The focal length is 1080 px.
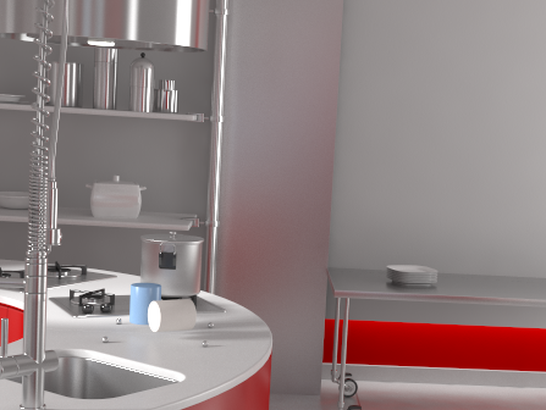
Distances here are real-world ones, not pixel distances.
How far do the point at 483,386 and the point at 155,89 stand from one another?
2461mm

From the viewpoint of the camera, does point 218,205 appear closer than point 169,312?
No

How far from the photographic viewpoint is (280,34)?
18.1ft

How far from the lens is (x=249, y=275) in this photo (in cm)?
562

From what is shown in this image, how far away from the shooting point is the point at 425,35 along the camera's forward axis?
5.58 m

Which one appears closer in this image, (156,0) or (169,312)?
(169,312)

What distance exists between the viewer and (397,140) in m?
5.63

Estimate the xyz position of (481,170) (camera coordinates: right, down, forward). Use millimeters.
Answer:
(1100, -184, 5645)

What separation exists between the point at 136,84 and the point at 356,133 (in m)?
1.20

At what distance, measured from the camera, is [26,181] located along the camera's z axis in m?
5.66

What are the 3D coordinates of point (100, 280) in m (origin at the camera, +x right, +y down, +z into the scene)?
(-0.57, 0.25, 3.68)

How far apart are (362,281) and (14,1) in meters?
2.55

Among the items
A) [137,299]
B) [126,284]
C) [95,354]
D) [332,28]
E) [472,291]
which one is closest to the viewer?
[95,354]

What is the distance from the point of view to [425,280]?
5.17 metres

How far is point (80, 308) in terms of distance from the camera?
315cm

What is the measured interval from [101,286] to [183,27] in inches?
35.6

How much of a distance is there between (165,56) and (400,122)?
1.24m

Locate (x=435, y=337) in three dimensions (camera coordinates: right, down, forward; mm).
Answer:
(914, 746, 6027)

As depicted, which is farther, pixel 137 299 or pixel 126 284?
pixel 126 284

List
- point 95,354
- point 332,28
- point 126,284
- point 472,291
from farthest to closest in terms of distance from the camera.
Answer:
1. point 332,28
2. point 472,291
3. point 126,284
4. point 95,354

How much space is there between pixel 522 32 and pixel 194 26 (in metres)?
2.79

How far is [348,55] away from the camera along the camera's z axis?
5.59m

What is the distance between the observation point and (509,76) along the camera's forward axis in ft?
18.4
